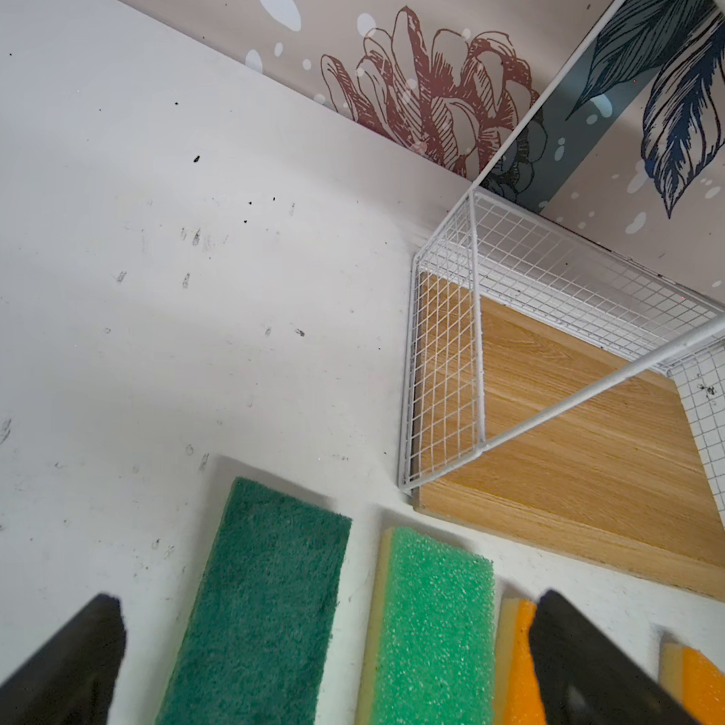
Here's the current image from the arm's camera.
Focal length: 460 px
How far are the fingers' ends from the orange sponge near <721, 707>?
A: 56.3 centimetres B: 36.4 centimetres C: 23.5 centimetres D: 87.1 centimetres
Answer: B: 36.4 centimetres
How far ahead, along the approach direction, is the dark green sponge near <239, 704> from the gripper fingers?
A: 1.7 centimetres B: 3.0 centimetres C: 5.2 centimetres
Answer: C: 5.2 centimetres
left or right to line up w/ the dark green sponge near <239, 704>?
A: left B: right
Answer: A: left
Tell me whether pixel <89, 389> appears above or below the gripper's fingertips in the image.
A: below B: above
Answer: B: above
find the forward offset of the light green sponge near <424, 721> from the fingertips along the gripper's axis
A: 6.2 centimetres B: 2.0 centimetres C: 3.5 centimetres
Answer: A: 6.2 centimetres
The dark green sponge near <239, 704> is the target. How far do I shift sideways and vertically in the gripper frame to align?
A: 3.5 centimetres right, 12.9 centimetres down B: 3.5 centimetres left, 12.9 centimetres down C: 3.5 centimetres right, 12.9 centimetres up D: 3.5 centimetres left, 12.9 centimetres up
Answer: B: 3.5 centimetres left, 12.9 centimetres down
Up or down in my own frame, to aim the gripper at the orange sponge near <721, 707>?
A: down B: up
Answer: A: down
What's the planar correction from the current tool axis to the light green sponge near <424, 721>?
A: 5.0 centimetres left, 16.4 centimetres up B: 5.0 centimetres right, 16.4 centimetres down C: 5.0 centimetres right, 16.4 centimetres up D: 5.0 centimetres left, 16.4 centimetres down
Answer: B: 5.0 centimetres right, 16.4 centimetres down
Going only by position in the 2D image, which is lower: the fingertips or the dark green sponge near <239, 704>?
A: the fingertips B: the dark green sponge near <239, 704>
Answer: B: the dark green sponge near <239, 704>
